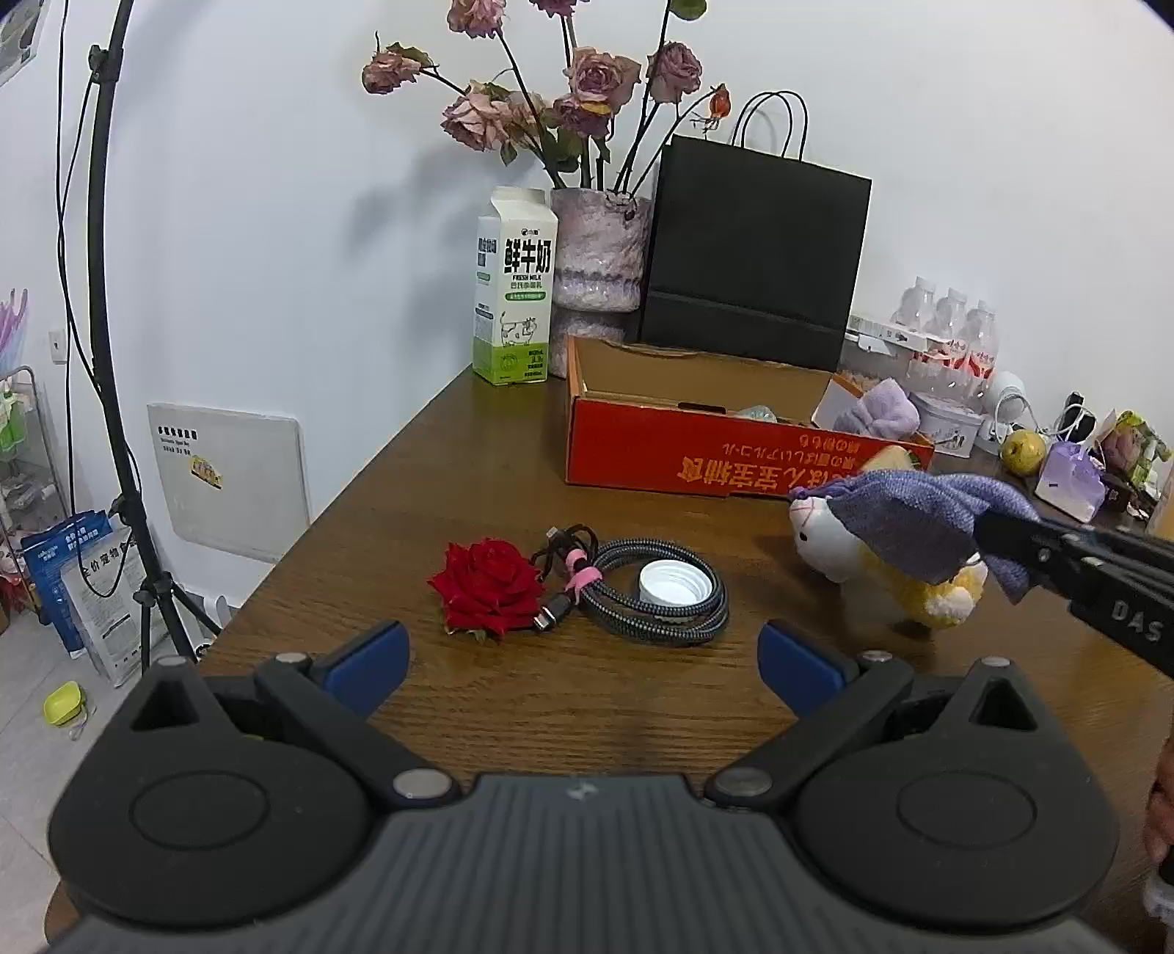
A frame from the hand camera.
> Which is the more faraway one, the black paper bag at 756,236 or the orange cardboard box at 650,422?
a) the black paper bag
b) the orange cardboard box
a) the black paper bag
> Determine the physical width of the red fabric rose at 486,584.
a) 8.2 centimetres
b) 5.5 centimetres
b) 5.5 centimetres
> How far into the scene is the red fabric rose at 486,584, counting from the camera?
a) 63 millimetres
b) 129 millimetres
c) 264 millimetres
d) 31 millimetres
c) 264 millimetres
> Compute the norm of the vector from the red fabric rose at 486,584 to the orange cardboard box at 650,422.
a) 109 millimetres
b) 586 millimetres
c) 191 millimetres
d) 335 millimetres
c) 191 millimetres
